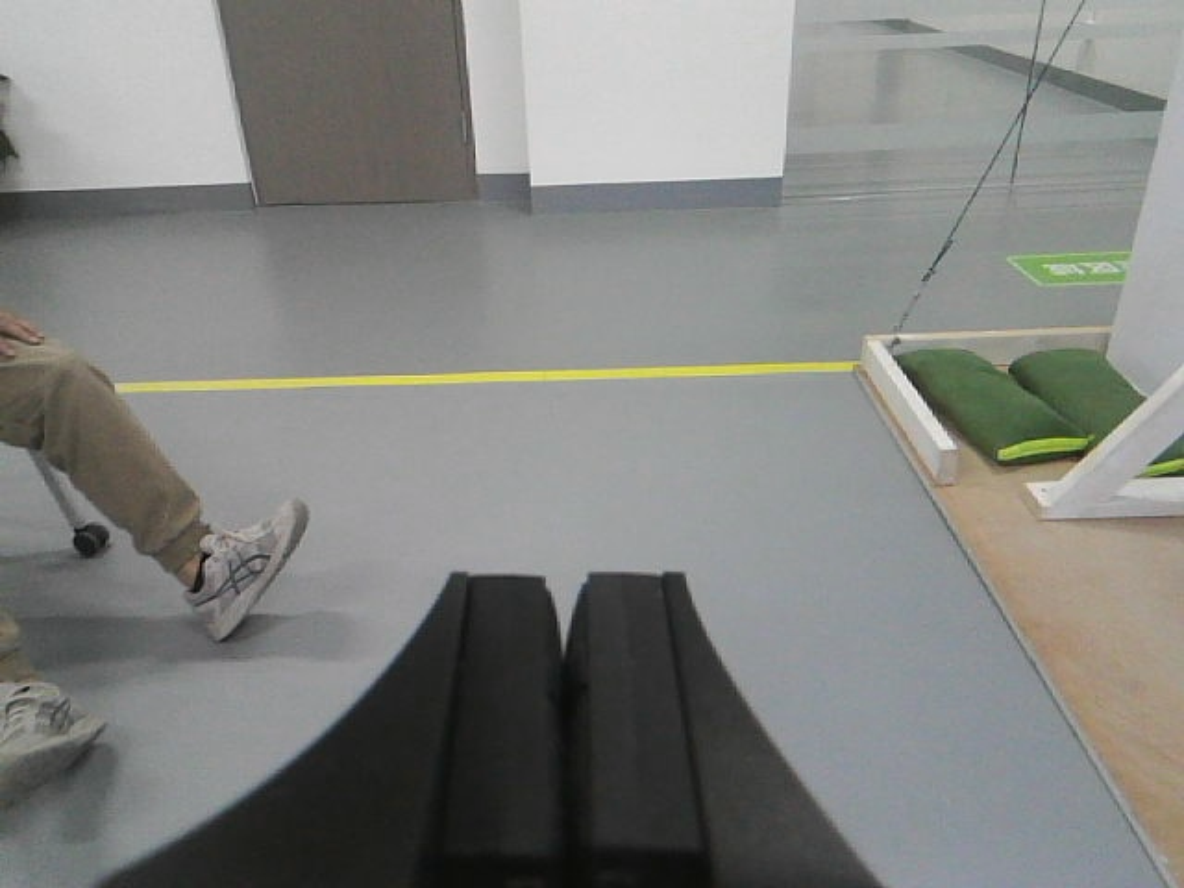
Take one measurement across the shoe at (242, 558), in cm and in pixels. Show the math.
Real size ~ 11.6 cm
Endpoints: (209, 535), (271, 579)
Apparent size = sqrt((271 - 209)**2 + (579 - 535)**2) = 76 px
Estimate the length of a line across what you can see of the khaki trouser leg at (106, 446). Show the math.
Real size ~ 12.6 cm
Endpoints: (75, 485), (132, 415)
Apparent size = sqrt((132 - 75)**2 + (485 - 415)**2) = 90 px
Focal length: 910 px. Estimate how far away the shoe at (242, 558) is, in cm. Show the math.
Depth = focal length * real size / apparent size = 910 * 11.6 / 76 = 138.9 cm
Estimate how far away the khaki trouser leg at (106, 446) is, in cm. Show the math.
Depth = focal length * real size / apparent size = 910 * 12.6 / 90 = 127.4 cm
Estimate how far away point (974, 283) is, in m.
2.662
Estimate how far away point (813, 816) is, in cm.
9.9
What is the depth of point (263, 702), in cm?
134.5
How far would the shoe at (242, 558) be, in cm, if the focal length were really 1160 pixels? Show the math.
Depth = focal length * real size / apparent size = 1160 * 11.6 / 76 = 177.1 cm
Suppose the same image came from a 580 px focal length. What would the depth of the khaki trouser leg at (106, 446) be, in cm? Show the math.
Depth = focal length * real size / apparent size = 580 * 12.6 / 90 = 81.2 cm
